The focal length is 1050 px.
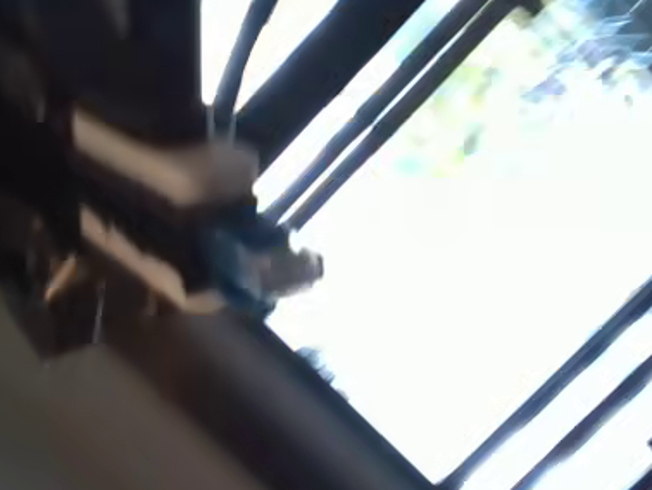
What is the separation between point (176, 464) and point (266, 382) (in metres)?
0.25

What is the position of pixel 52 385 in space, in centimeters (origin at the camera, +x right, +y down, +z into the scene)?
(-54.8, 28.3, 214.2)

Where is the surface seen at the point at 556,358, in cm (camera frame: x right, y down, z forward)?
(56.6, 27.8, 255.1)

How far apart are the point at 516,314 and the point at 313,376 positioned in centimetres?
61.3

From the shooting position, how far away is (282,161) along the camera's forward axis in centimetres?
254.1

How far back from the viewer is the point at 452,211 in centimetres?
267.5

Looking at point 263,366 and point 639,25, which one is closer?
point 263,366

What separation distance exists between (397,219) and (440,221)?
111 millimetres

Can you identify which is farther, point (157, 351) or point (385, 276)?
point (385, 276)

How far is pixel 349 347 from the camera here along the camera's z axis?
2598 mm

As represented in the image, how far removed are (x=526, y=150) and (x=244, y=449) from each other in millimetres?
1097

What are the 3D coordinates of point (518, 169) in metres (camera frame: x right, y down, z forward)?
(0.501, -0.196, 2.717)

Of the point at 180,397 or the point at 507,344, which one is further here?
the point at 507,344

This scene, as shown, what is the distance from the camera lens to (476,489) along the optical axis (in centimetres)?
253.1

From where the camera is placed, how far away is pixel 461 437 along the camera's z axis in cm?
256.4

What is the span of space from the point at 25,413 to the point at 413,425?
3.072 ft

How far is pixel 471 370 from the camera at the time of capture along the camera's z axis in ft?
8.51

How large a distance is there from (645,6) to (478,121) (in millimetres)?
569

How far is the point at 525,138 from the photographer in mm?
2742

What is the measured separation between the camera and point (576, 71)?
280.3 centimetres

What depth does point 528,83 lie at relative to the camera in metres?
2.77
